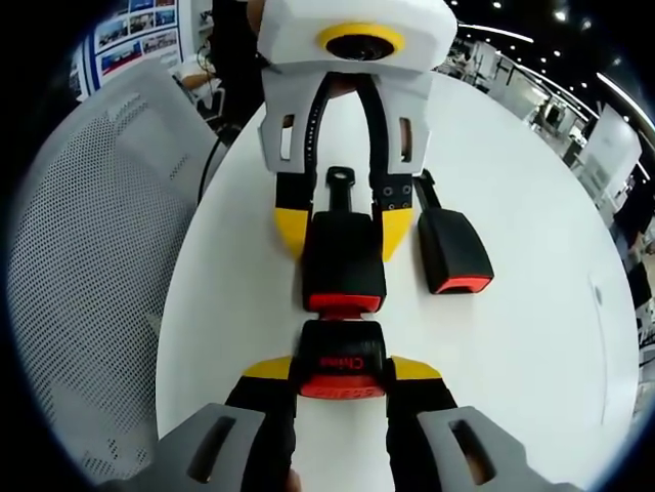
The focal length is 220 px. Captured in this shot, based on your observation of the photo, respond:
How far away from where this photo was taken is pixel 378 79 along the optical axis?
0.086 metres

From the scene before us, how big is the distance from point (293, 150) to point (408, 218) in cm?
8.9

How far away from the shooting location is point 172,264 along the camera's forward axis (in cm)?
17.9

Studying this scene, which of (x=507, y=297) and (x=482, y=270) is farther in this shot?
(x=507, y=297)

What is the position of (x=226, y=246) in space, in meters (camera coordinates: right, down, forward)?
(-0.095, -0.006, 0.175)

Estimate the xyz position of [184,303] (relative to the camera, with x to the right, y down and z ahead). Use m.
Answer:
(-0.123, 0.041, 0.145)

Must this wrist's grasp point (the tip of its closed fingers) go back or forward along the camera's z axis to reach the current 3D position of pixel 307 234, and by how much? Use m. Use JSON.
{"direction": "forward", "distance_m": 0.024}

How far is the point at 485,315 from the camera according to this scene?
15.3cm

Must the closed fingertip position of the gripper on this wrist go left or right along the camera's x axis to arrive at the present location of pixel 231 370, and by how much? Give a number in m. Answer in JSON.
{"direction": "left", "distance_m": 0.076}

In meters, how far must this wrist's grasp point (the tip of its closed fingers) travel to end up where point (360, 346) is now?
0.021

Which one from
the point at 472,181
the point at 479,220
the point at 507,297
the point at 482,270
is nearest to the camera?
the point at 482,270

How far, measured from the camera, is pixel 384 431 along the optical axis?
10.8 cm

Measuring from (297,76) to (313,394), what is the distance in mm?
172

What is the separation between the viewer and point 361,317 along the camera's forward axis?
150 mm

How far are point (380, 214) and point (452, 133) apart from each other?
34.1 cm

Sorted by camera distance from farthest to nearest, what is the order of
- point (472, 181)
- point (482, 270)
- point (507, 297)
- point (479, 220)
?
point (472, 181)
point (479, 220)
point (507, 297)
point (482, 270)

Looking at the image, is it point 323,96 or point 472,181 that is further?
point 472,181

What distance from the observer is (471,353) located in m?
0.136

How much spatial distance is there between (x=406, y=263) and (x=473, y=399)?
131 mm

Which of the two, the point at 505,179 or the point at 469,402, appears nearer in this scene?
the point at 469,402

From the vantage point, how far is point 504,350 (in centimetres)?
13.5

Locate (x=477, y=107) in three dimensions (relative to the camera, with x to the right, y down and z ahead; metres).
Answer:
(0.512, -0.523, 0.514)

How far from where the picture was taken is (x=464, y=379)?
0.125 meters

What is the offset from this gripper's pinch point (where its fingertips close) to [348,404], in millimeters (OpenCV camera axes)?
(6, 38, -7)

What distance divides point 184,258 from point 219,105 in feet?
5.991

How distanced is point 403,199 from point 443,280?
0.062m

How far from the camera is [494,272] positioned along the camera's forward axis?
175mm
